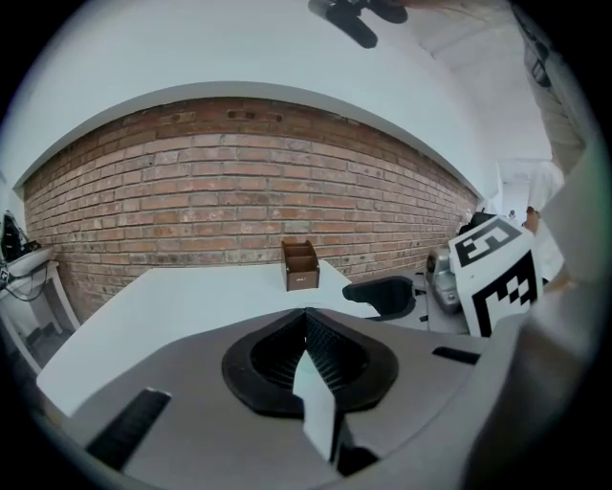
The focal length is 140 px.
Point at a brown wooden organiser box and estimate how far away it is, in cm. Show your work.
Position in the image: (298, 257)
Edges: (298, 243), (302, 288)
Span in the image = √((302 − 298)² + (288 − 243)²) = 45 px
Real span ≈ 15.2 cm
Depth = focal length × real span ÷ span in the image = 140 × 15.2 ÷ 45 = 47.3 cm
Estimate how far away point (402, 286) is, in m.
0.148
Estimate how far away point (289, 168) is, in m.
0.549
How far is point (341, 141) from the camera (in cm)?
58.3
